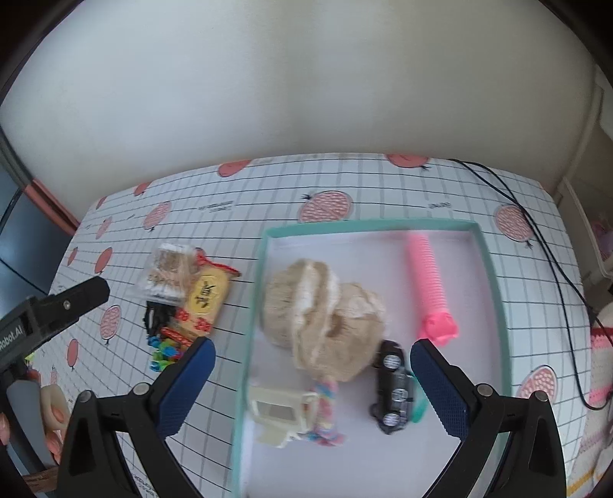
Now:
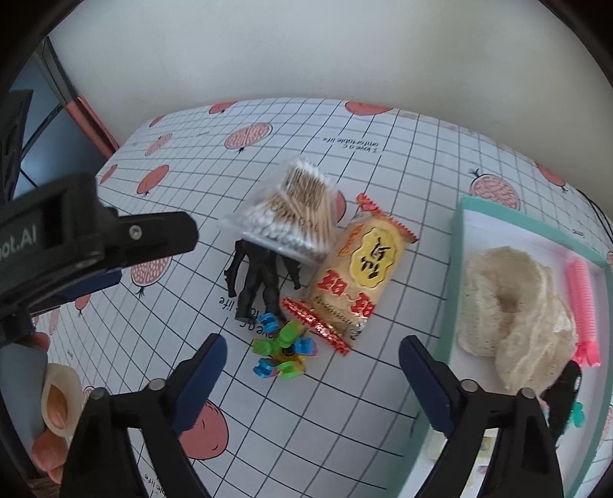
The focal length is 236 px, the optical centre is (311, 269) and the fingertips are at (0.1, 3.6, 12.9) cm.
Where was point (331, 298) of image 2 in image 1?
[182, 324]
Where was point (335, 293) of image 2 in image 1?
[183, 320]
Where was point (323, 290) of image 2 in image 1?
[177, 320]
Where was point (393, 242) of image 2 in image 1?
[217, 281]
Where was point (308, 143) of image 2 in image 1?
[190, 215]
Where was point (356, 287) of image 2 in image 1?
[195, 314]
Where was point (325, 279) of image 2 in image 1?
[177, 313]
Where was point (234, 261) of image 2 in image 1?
[146, 312]
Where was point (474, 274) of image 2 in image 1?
[270, 288]
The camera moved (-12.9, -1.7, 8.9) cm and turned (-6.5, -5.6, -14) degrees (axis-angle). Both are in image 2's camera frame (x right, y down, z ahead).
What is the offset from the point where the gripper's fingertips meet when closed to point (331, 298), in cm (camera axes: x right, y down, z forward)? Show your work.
In image 1: (182, 324)
Lens distortion: too large to triangulate
Depth ≈ 13.8 cm
Right of the camera = (x − centre x) × depth ÷ focal length = (331 − 311) × 13.8 ÷ 236 = 1.2 cm
Down from the camera = (y − centre y) × depth ÷ focal length = (298 − 269) × 13.8 ÷ 236 = 1.7 cm
Offset = (right, down, depth) − fingertips = (1.2, 1.7, 13.8) − (0.1, 3.6, 12.9) = (1.1, -1.9, 0.9) cm
Between the fingers? maybe
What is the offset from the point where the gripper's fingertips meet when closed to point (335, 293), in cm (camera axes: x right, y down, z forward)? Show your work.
In image 1: (183, 320)
Lens distortion: too large to triangulate
Depth ≈ 13.9 cm
Right of the camera = (x − centre x) × depth ÷ focal length = (335 − 311) × 13.9 ÷ 236 = 1.4 cm
Down from the camera = (y − centre y) × depth ÷ focal length = (293 − 269) × 13.9 ÷ 236 = 1.4 cm
Offset = (right, down, depth) − fingertips = (1.4, 1.4, 13.9) − (0.1, 3.6, 12.9) = (1.3, -2.2, 1.0) cm
Between the fingers? no
